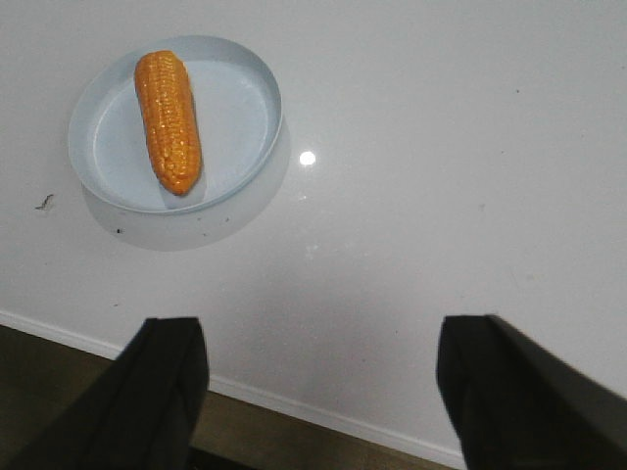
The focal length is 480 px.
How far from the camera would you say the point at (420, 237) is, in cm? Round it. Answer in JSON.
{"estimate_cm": 37}
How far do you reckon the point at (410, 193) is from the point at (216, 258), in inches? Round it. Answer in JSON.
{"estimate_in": 6}
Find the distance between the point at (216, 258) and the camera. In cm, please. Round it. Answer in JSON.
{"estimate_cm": 37}
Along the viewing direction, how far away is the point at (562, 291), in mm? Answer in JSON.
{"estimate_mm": 340}
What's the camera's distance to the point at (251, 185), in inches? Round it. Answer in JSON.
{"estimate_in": 16}
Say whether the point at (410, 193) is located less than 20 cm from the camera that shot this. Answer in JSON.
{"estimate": false}
